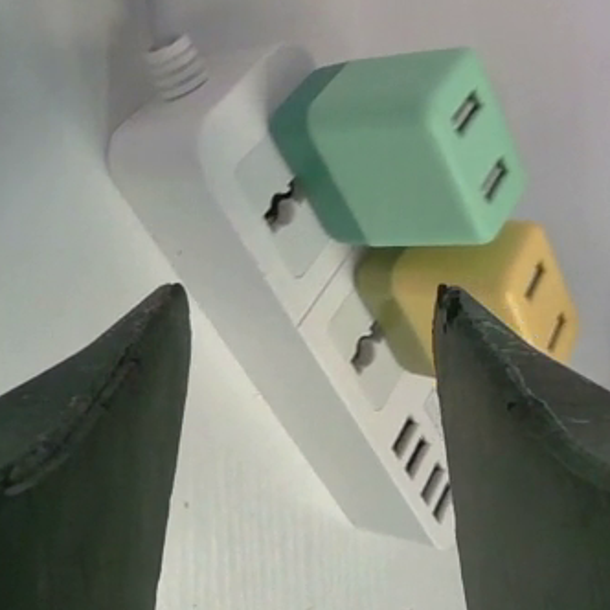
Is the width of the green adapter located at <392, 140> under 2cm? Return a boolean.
False
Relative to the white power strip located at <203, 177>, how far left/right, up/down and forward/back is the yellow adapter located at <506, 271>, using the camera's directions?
Right by 6.8cm, down by 2.1cm, forward by 1.2cm
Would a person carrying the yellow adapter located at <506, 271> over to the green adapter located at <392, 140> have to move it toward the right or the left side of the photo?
Left
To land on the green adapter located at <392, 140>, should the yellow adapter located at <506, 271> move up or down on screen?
Up
